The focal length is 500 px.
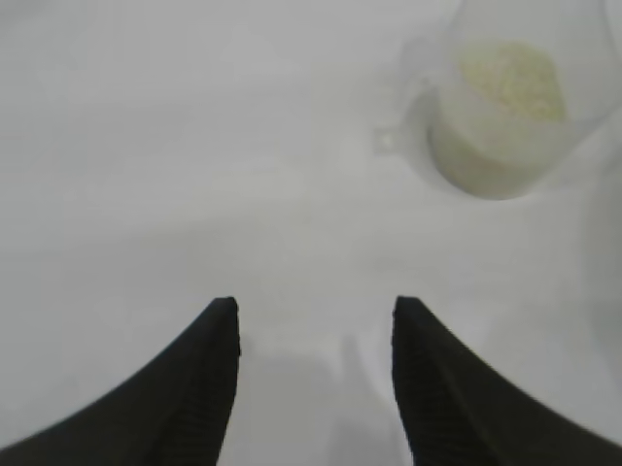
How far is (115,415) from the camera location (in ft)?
0.236

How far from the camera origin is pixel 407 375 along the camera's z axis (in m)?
0.108

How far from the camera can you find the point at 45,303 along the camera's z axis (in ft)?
0.787

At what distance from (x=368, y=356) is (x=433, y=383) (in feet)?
0.437

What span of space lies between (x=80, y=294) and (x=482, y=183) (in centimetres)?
19.7

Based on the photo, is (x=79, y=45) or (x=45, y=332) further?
(x=79, y=45)

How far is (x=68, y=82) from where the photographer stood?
0.981 ft

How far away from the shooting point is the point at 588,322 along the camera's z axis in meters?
0.221

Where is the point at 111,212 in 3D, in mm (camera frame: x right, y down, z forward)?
(-106, -4, 260)

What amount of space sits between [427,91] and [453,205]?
0.070 m

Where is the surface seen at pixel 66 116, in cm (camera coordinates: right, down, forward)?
(-14.3, -5.9, 28.8)

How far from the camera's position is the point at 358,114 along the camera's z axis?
0.275 meters

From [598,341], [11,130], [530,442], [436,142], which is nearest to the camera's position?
[530,442]

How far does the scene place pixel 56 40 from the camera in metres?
0.314

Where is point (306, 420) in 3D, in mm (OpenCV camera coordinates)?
(-4, 84, 211)

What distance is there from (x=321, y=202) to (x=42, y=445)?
0.651 feet

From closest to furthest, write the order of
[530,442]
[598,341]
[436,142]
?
[530,442], [598,341], [436,142]

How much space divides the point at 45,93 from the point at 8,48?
1.95 inches

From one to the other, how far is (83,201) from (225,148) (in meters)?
0.079

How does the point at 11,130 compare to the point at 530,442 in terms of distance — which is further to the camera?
the point at 11,130

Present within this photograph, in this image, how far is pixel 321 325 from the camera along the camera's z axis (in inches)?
8.98

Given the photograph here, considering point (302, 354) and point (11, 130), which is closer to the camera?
point (302, 354)

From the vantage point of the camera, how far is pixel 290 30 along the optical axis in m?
0.303
